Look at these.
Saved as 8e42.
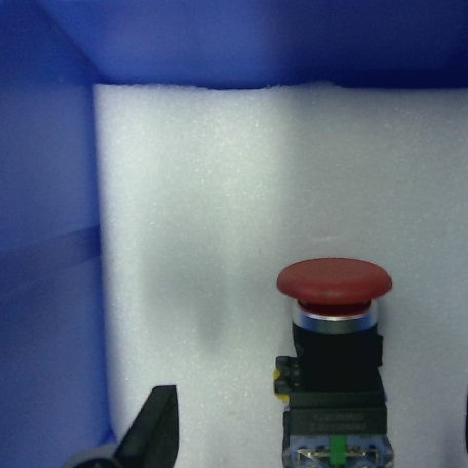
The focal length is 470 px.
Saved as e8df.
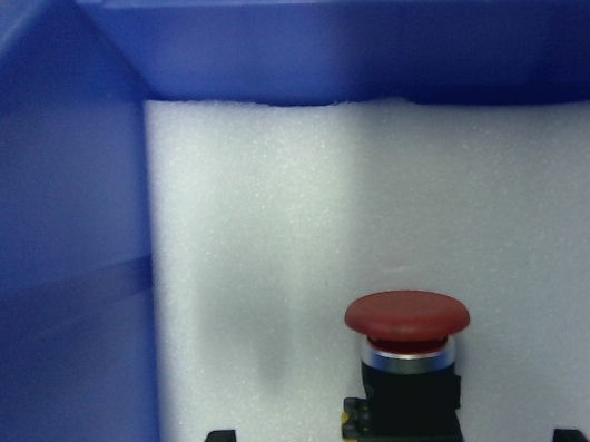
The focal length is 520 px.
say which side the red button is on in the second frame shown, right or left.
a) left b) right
b
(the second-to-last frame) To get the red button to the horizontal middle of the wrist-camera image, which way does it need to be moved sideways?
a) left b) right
a
